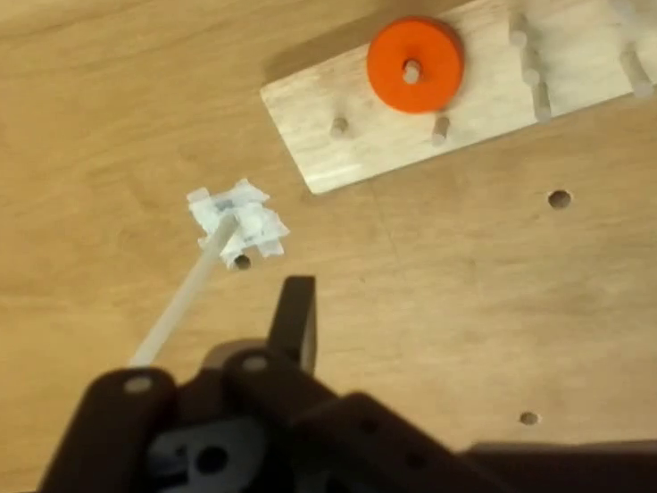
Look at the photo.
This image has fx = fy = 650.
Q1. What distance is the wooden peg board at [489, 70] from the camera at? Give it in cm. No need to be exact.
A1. 25 cm

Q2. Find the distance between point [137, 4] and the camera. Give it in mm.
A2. 282 mm

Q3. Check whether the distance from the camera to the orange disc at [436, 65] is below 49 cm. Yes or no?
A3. yes

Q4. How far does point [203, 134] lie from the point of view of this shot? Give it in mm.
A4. 309 mm

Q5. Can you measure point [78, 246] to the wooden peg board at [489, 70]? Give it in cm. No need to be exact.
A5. 24 cm

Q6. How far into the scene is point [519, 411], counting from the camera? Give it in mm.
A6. 355 mm

